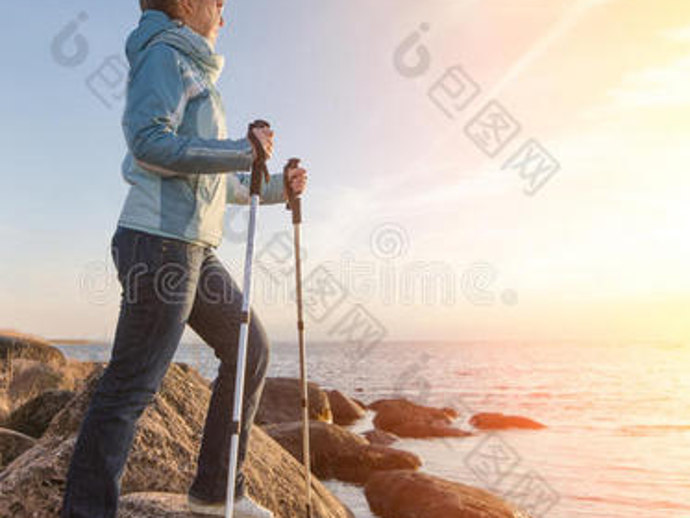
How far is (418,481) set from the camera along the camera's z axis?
6824 mm

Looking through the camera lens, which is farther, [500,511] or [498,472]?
[498,472]

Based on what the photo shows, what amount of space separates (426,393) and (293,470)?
18.4m

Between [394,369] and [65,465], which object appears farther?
[394,369]

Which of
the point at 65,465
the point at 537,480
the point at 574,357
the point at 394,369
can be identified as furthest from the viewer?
the point at 574,357

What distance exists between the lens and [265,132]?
111 inches

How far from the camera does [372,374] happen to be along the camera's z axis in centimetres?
3230

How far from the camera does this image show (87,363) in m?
17.7

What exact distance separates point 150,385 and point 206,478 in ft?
2.14

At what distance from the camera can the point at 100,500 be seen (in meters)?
2.57

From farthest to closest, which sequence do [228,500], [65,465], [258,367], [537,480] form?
[537,480]
[65,465]
[258,367]
[228,500]

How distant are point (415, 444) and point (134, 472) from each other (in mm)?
8769

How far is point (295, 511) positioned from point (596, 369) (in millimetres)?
32006

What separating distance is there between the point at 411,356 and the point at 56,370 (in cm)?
4698

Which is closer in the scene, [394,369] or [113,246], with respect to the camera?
[113,246]

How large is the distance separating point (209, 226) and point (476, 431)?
11334mm

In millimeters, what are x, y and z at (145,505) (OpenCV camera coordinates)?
(-974, 1202, 3094)

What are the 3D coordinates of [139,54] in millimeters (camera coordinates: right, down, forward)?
(-896, -889, 2780)

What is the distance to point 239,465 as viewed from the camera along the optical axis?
312cm

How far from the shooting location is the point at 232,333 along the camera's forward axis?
2.96 meters

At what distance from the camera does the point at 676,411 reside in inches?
623

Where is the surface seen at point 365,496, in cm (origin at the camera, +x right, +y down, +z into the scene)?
(22, 273, 750)

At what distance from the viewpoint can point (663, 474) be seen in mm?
9157
